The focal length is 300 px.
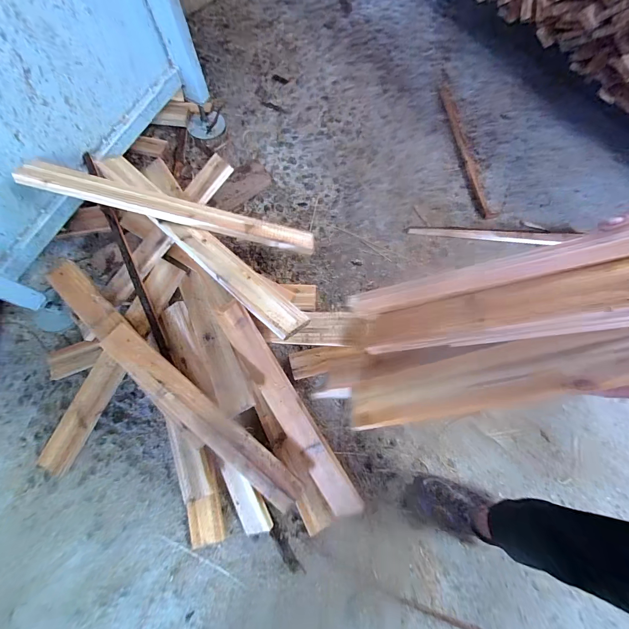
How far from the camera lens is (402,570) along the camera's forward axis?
2.036 ft

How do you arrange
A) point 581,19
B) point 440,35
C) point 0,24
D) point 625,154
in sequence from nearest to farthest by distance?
point 0,24 < point 581,19 < point 625,154 < point 440,35

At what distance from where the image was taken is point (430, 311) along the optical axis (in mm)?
390

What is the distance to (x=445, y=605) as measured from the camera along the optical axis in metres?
0.600

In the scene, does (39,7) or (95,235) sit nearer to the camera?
(39,7)

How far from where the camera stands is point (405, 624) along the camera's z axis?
1.930 ft

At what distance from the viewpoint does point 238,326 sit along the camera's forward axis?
59.6 cm

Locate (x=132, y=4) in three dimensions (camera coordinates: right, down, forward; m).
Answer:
(-0.353, -0.601, 0.589)

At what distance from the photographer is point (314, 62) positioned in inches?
40.14

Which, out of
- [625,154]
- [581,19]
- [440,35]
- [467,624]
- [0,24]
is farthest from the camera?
[440,35]

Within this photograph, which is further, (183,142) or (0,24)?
(183,142)

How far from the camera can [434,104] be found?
3.284ft

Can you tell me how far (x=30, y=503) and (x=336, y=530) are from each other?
2.034ft

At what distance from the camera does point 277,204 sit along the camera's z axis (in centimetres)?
85.1

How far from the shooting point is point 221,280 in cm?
55.4

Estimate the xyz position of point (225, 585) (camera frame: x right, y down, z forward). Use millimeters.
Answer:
(-174, 528, 594)

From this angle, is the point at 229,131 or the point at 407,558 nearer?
the point at 407,558

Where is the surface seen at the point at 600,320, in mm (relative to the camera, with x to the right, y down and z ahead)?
(249, 5, 265)

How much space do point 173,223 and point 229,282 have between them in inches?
7.03

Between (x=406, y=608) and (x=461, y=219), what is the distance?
91.6 centimetres

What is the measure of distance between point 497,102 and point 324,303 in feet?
2.910

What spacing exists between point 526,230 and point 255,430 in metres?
0.879

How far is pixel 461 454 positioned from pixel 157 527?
0.666 meters
